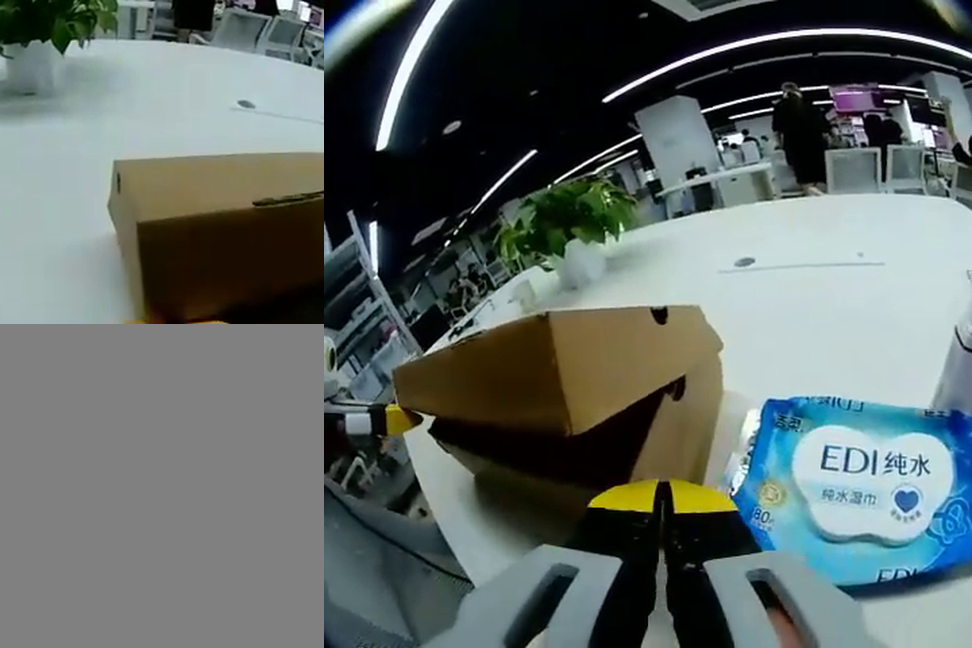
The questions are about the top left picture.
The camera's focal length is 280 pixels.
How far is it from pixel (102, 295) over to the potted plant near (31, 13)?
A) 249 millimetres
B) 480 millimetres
B
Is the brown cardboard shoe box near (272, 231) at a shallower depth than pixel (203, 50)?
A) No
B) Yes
B
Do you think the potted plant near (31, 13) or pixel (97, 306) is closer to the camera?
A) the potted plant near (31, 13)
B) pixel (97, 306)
B
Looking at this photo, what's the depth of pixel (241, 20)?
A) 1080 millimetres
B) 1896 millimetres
B
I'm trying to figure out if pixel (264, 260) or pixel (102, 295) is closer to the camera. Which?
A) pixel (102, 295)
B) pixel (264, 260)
B
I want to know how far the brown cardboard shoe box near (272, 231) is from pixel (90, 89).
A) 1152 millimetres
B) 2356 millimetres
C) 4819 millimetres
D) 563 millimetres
D
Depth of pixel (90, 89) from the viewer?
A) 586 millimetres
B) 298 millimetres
A
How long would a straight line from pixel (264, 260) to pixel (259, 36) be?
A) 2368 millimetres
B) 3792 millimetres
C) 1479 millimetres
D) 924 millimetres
A
